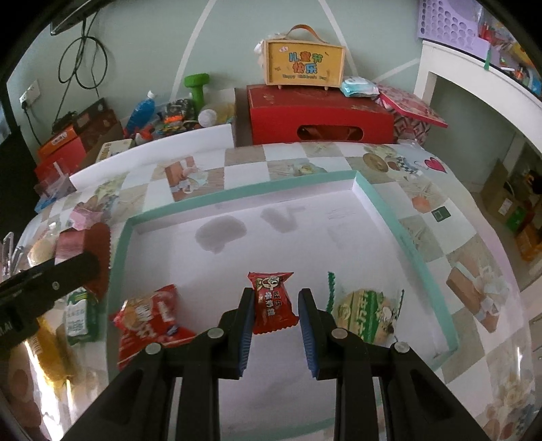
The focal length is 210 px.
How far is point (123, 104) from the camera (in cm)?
43.5
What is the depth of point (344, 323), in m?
0.14
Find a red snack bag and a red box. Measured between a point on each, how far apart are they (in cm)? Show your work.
Red snack bag: pixel (271, 302), depth ≈ 11.0 cm
Red box: pixel (287, 114), depth ≈ 35.8 cm
Gap in the image plane ≈ 28.2 cm
Depth gap = 35.8 - 11.0 = 24.8 cm
Total distance = √(gap in the image plane² + depth gap²) = √(28.2² + 24.8²) = 37.6 cm
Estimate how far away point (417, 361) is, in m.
0.05
